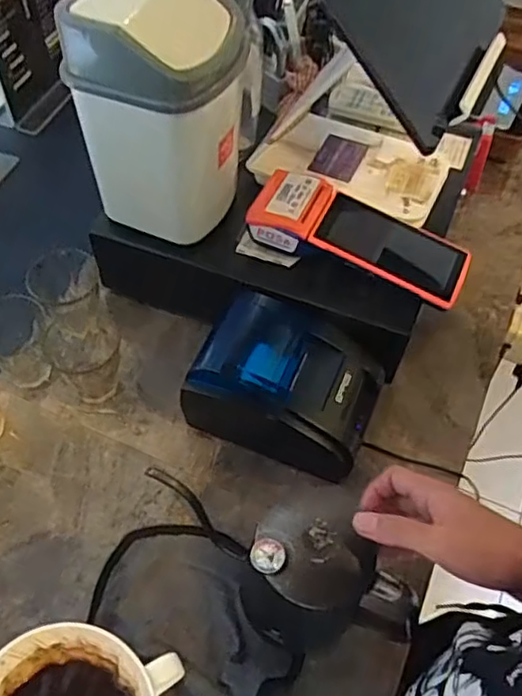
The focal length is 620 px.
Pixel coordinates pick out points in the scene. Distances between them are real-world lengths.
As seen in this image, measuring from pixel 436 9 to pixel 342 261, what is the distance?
410 mm

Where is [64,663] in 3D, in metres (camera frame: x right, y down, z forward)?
(-0.124, 0.200, 0.374)

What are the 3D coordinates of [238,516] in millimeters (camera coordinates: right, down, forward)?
(-22, 166, 602)

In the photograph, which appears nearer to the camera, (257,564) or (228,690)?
(257,564)

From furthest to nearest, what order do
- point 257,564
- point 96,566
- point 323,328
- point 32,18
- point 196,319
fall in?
point 32,18 > point 196,319 > point 323,328 > point 96,566 > point 257,564

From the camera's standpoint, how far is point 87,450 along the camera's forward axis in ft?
2.086

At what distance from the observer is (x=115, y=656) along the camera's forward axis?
364mm

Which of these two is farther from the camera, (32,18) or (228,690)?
(32,18)

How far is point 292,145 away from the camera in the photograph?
2.363ft

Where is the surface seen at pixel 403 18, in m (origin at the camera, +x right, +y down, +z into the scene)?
(0.182, -0.423, 0.855)

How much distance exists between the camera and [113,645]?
36.1 centimetres

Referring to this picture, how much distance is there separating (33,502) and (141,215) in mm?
313

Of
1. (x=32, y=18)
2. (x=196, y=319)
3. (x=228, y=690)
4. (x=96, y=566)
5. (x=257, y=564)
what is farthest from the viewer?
(x=32, y=18)

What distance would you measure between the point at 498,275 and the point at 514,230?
0.095 m

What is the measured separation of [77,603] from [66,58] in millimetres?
475

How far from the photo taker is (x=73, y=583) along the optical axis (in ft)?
1.814

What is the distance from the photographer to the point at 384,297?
2.078ft

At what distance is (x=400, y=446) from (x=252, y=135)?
393 mm

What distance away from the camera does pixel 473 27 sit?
0.865 metres

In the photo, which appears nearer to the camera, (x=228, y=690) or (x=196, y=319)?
(x=228, y=690)

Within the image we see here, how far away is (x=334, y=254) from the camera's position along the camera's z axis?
0.624 meters

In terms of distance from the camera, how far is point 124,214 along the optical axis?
0.655 metres

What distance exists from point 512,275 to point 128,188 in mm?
479
